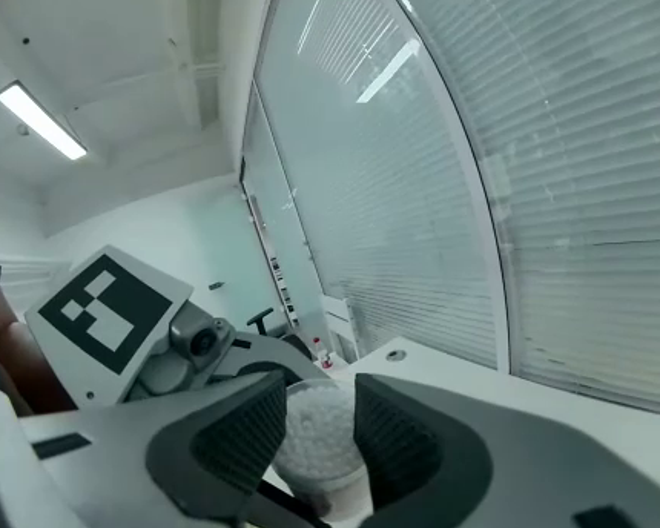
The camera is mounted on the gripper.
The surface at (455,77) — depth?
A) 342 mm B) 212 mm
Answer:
A) 342 mm
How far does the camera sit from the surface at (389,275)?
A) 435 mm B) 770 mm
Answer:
B) 770 mm
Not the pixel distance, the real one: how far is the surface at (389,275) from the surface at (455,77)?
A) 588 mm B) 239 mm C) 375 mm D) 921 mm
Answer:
A) 588 mm
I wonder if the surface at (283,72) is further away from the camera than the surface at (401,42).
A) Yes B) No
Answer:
A) Yes
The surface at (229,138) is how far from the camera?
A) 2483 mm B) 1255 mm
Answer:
A) 2483 mm
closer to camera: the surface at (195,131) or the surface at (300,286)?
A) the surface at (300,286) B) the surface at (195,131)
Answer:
A) the surface at (300,286)
